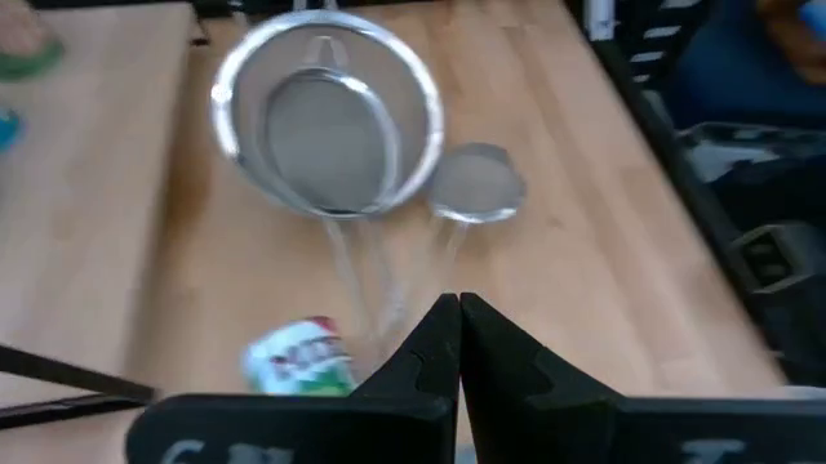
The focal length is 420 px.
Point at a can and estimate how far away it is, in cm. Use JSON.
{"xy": [297, 361], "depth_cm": 24.1}
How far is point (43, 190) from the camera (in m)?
0.317
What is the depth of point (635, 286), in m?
0.337
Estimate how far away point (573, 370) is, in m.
0.066
